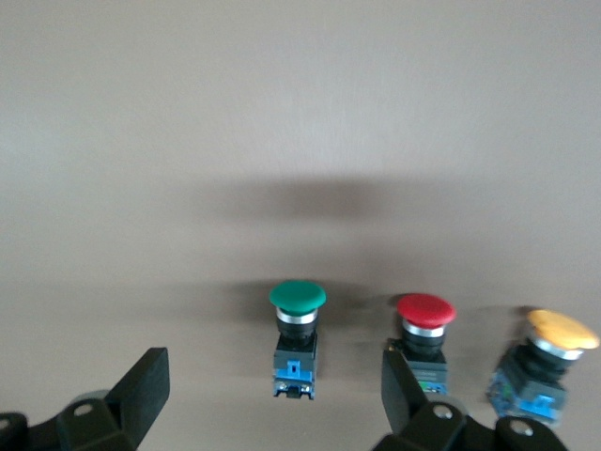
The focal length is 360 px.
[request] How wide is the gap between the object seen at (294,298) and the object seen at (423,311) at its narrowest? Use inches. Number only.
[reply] 2.0
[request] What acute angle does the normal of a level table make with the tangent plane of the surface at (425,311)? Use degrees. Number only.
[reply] 15
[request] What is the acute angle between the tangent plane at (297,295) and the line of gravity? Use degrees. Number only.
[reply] 13
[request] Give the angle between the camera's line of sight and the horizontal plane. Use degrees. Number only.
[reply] 78
